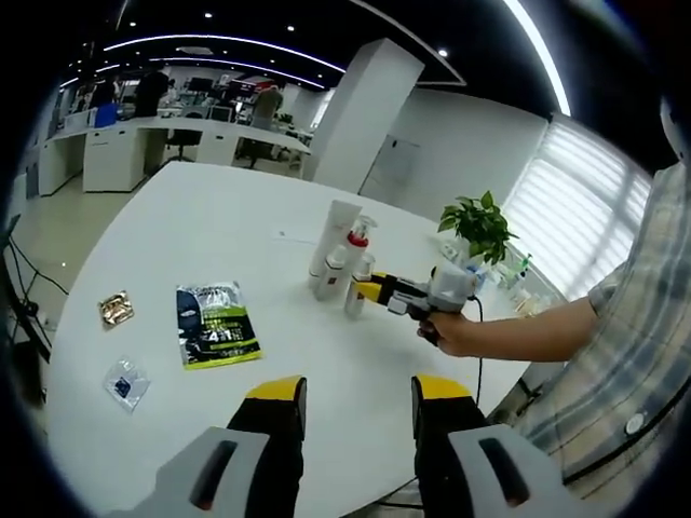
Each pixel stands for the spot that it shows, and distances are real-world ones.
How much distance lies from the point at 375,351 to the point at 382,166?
3527 millimetres

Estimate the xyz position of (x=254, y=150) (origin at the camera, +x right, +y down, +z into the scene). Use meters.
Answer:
(-1.585, -1.917, 2.937)

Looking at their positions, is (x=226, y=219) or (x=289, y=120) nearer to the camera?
(x=226, y=219)

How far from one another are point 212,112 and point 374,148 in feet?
9.714

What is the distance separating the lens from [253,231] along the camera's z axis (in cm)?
51.4

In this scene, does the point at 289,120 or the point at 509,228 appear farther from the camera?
the point at 289,120

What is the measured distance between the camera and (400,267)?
27.69 inches

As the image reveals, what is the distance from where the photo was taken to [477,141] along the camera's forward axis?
2.169 meters

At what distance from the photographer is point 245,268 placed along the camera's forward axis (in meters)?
0.406

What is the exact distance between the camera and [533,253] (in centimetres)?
174.4

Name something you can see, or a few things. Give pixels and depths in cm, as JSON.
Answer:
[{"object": "tall tube", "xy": [336, 234], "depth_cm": 39.6}, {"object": "sachet", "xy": [216, 326], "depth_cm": 28.2}]

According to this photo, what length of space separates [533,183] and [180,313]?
2732mm

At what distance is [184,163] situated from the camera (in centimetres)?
67.0

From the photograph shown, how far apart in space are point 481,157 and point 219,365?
2.956 meters

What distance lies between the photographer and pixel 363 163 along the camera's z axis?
275.2 cm

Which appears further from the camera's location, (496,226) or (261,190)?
(496,226)

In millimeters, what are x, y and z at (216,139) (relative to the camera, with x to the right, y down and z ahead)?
(-1358, -1302, 1634)

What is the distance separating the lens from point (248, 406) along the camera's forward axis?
74 millimetres
